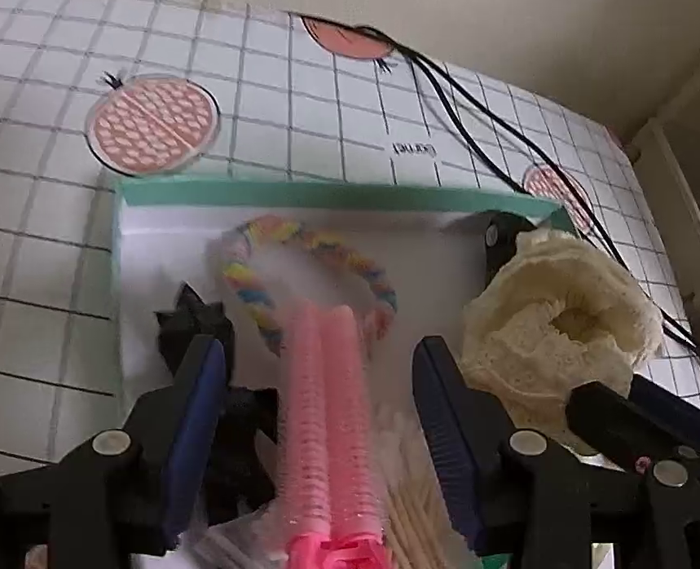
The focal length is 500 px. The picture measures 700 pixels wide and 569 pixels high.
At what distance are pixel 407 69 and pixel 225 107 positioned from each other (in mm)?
138

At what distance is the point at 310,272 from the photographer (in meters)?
0.210

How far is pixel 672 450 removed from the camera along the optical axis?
0.387 ft

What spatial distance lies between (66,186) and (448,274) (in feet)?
0.592

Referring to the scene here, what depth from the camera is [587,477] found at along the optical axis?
7.8 cm

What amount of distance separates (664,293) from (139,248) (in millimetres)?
345

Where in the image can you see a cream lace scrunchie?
(554, 314)

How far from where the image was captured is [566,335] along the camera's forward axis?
17.9 cm

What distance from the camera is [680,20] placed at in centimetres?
34.6

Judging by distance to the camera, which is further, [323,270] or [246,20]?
[246,20]

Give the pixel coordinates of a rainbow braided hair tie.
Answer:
(301, 249)

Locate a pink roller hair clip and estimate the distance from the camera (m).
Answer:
[326,436], 0.127 m

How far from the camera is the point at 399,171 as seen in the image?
10.46 inches

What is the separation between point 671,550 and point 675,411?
113 mm

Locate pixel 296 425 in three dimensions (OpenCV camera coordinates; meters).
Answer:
(-0.014, 0.038, 0.129)

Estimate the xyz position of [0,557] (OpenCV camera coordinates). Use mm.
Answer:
(-53, 46, 56)

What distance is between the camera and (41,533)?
6.6 centimetres

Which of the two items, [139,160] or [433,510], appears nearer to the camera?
[433,510]

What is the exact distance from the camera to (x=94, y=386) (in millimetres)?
159

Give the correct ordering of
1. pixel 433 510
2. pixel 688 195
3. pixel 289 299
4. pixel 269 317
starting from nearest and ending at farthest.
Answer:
1. pixel 433 510
2. pixel 269 317
3. pixel 289 299
4. pixel 688 195
